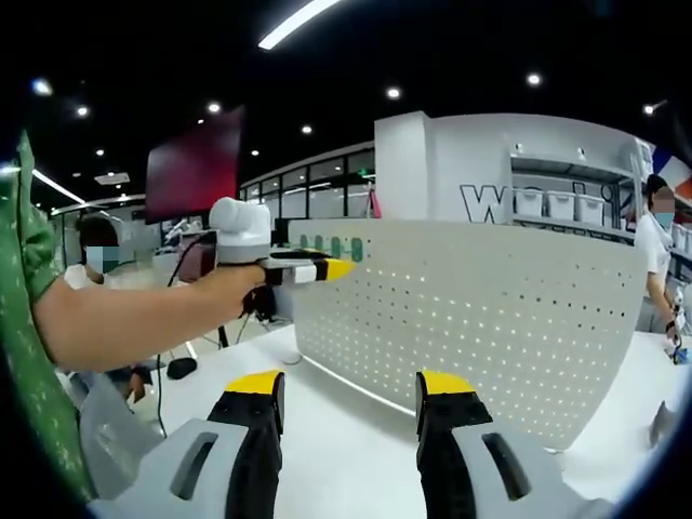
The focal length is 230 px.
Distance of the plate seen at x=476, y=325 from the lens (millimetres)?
288mm
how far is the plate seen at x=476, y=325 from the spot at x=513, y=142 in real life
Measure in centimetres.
276.7cm
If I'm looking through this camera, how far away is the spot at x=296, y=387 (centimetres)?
46.9cm
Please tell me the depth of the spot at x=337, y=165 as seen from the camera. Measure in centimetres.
414.5cm
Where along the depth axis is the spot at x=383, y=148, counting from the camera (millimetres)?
2668mm
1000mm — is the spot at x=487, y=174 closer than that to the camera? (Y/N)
N
